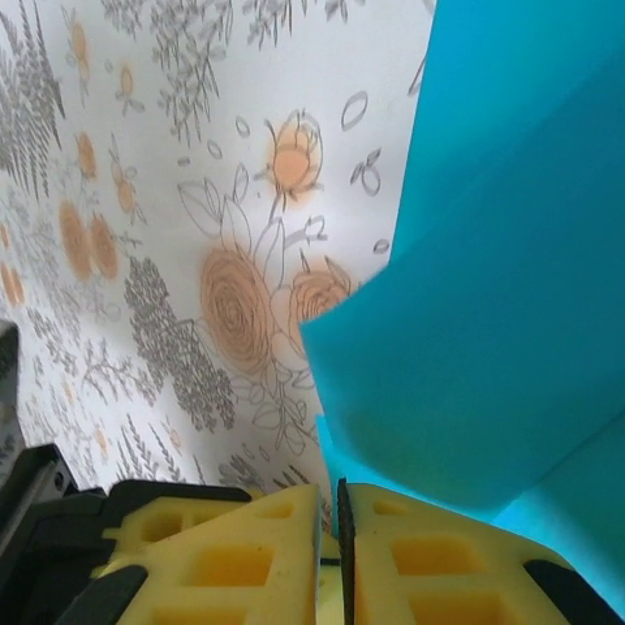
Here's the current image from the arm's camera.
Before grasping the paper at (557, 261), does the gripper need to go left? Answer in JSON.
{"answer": false}
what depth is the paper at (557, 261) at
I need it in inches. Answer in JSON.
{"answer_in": 2.9}
